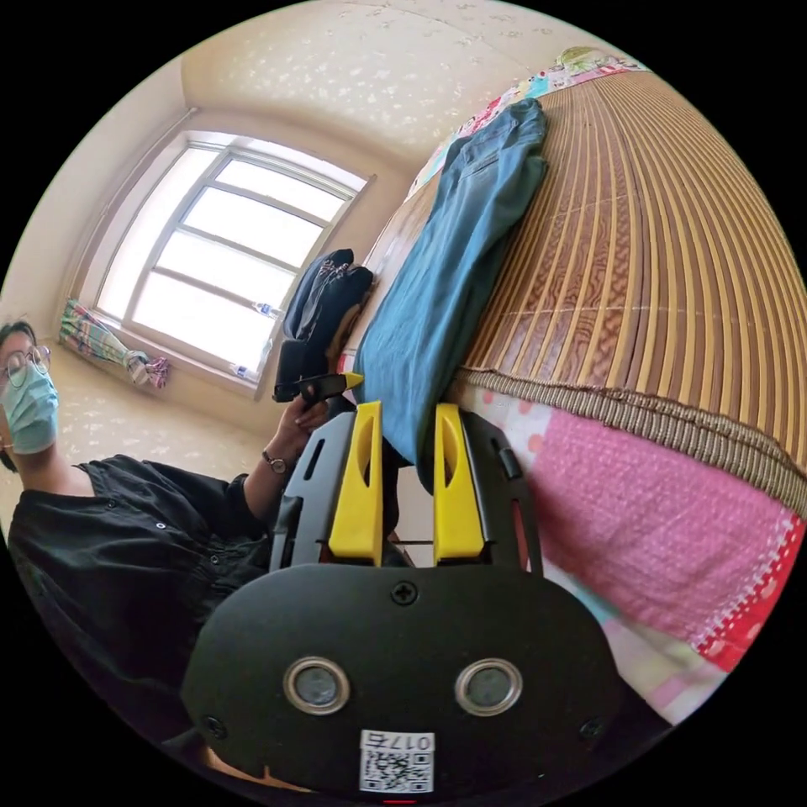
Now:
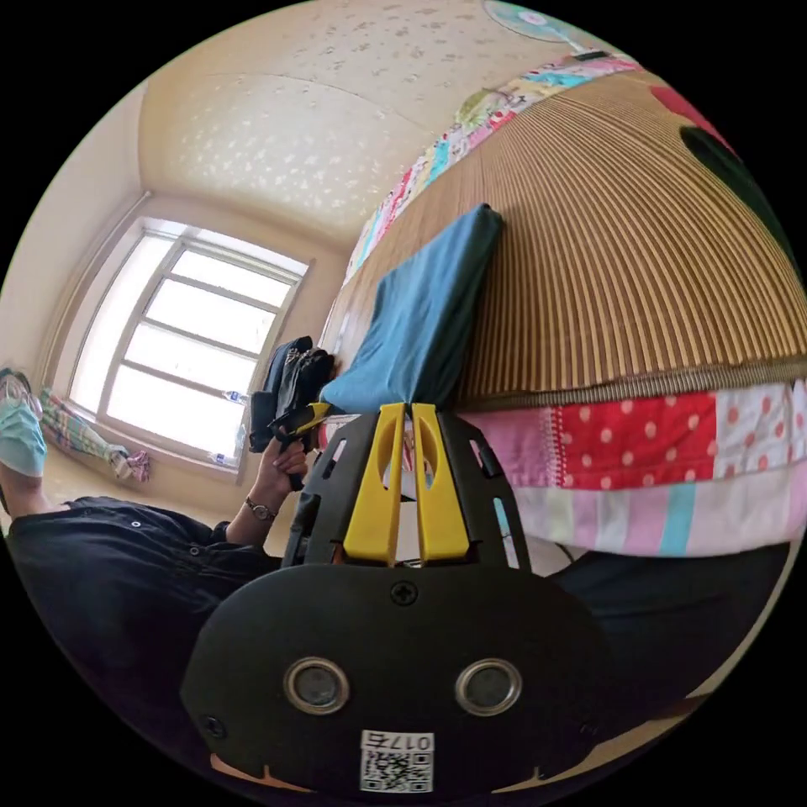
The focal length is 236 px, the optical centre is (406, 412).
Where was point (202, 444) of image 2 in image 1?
[225, 354]
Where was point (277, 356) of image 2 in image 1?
[311, 269]
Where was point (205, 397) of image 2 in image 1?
[235, 307]
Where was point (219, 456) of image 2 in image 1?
[241, 369]
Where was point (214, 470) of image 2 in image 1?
[234, 382]
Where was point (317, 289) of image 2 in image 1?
[372, 206]
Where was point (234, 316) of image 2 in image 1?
[277, 226]
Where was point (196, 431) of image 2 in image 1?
[221, 342]
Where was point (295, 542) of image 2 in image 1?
on the gripper
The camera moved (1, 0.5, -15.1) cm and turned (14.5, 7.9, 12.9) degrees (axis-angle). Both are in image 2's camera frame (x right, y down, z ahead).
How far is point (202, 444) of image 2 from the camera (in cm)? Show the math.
Same point in image 1: (225, 354)
Lens distortion: too large to triangulate
Estimated depth ≈ 145.0 cm
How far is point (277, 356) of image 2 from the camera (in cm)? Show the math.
Same point in image 1: (311, 269)
Lens distortion: too large to triangulate
Estimated depth ≈ 99.0 cm
